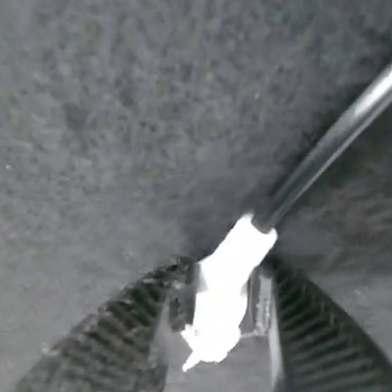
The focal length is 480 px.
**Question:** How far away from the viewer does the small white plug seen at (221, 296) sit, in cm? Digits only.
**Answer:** 11.8

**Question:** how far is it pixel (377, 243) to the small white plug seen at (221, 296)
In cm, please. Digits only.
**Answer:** 3.9

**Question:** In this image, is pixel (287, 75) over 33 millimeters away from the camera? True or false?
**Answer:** True.

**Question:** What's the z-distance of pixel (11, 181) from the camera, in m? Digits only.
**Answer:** 0.107

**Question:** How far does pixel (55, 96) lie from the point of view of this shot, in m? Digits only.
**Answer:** 0.089

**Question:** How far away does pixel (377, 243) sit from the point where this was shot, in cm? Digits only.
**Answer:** 10.6

